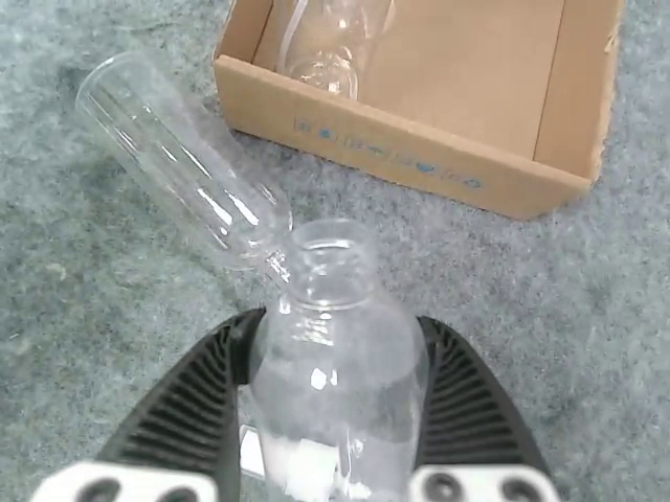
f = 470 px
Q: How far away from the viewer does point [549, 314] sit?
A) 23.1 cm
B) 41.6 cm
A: A
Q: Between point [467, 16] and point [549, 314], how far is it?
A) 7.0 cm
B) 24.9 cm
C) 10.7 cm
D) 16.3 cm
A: D
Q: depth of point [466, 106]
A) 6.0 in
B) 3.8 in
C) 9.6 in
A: C
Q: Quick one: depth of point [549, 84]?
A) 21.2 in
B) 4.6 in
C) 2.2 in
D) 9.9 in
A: D
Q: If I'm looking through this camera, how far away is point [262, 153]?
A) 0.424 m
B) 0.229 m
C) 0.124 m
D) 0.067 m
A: B
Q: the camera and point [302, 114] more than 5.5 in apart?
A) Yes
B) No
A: A
